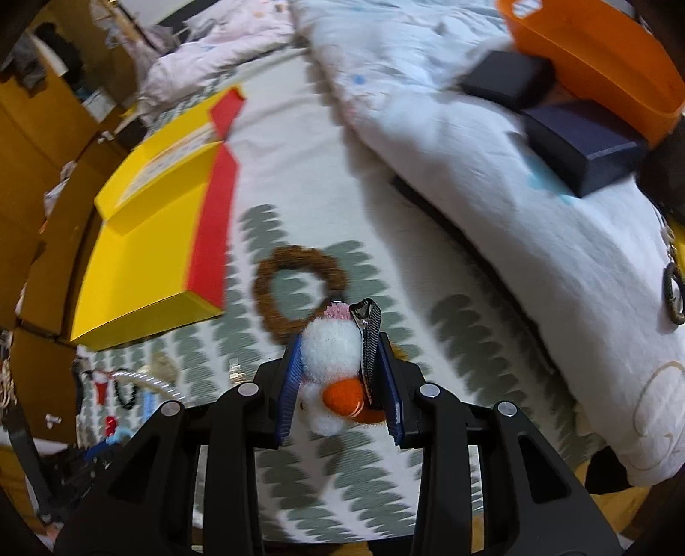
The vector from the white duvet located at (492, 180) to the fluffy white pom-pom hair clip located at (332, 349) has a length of 5.7 inches.
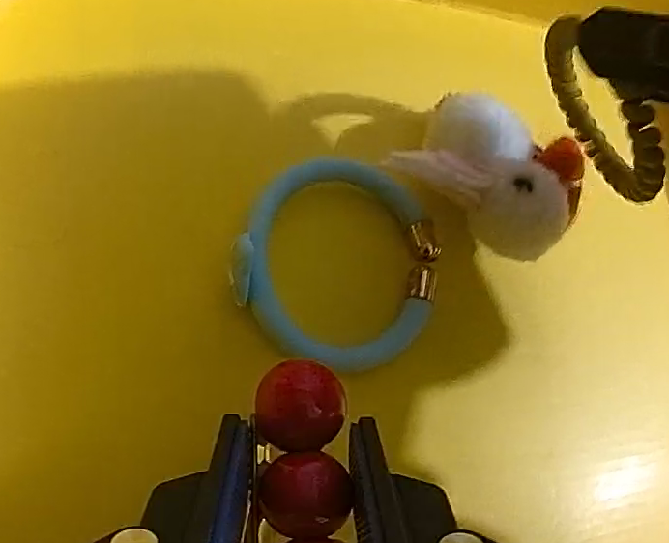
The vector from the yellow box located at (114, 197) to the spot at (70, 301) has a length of 1.4 inches.
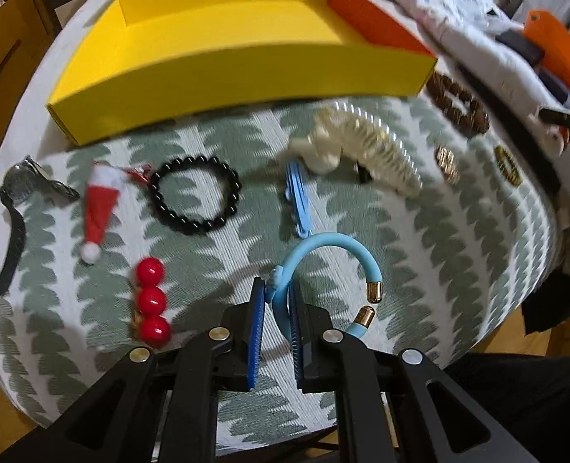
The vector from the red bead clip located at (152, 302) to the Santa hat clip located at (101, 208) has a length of 2.9 inches.
